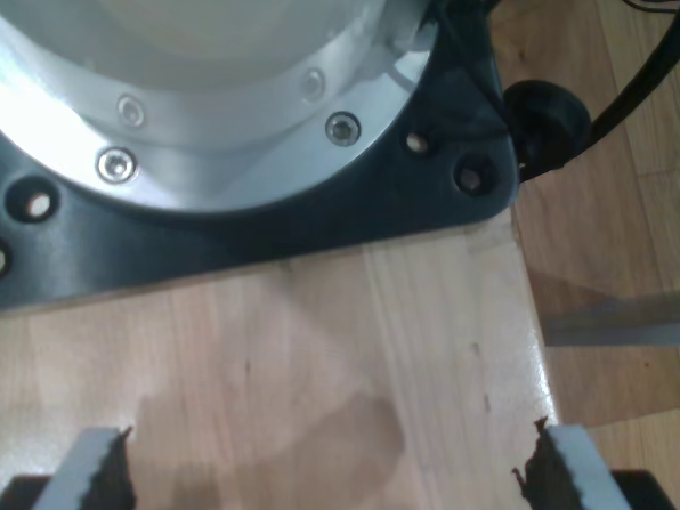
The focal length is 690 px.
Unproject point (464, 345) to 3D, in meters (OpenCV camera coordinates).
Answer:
(0.032, 0.023, 0.180)

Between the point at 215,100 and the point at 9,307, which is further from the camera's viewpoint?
the point at 9,307

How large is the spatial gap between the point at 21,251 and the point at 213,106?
0.203 ft

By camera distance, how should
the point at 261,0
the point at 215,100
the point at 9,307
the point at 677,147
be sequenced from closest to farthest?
the point at 261,0 → the point at 215,100 → the point at 9,307 → the point at 677,147

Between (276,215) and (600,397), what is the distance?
2.756 feet

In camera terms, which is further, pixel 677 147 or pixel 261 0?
pixel 677 147

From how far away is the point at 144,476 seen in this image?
0.168 m

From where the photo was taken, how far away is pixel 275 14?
0.120 metres

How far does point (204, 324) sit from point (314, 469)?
0.045 metres

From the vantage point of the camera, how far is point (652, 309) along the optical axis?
3.093 ft

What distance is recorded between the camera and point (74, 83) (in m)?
0.142

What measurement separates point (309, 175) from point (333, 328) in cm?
4.0

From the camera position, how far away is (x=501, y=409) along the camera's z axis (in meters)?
0.179

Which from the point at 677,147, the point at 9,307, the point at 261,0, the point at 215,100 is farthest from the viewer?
the point at 677,147

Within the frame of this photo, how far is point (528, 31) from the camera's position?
3.304ft

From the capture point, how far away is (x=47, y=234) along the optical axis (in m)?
0.168

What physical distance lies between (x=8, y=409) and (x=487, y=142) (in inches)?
5.34

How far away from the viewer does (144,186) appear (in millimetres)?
161

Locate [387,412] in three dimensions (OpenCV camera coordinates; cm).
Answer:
(1.2, 4.0, 17.6)

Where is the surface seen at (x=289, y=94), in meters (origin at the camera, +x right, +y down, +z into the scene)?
(-0.011, -0.035, 0.152)

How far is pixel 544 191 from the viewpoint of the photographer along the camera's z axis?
947 millimetres

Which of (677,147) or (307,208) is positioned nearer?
(307,208)

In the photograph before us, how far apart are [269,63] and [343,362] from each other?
0.078 m
